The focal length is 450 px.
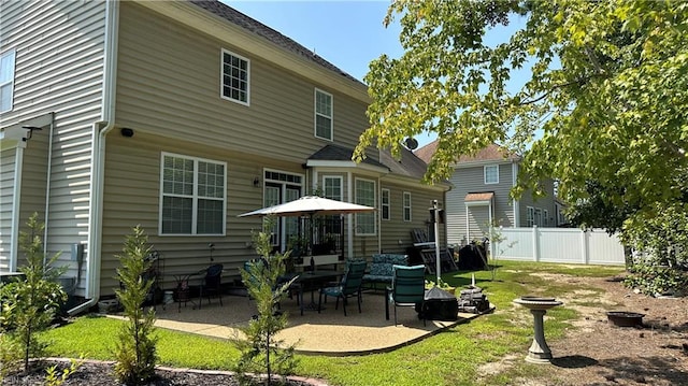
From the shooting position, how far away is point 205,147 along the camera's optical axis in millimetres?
10578

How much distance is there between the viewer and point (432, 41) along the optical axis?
6664 mm

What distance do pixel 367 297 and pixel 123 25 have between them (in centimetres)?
783

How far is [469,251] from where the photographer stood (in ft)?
61.7

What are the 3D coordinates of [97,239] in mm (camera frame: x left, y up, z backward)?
(4644, -870, -8531)

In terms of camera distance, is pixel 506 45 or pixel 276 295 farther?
pixel 506 45

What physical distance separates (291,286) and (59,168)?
17.8 ft

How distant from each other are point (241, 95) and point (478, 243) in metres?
9.80

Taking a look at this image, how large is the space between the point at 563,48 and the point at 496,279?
1108 cm

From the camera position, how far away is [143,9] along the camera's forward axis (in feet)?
30.7

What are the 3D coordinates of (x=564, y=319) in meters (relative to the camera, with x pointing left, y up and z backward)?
(-4.14, -2.37, -8.48)

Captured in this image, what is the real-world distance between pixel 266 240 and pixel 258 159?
771 centimetres

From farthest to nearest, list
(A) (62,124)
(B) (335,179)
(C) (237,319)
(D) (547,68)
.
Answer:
(B) (335,179)
(A) (62,124)
(C) (237,319)
(D) (547,68)

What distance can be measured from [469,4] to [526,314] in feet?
19.2

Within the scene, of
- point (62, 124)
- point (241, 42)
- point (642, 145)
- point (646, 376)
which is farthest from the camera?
point (241, 42)

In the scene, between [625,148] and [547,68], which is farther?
[547,68]

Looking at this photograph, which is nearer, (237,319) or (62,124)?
(237,319)

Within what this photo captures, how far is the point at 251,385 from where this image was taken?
4234 millimetres

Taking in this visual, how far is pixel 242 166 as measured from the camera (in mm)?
11703

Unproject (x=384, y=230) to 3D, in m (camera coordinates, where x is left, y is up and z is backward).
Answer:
(-1.48, -1.39, -16.69)

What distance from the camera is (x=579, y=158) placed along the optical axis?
4242 mm

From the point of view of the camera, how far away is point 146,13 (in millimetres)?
9430

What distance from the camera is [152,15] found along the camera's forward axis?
954 centimetres
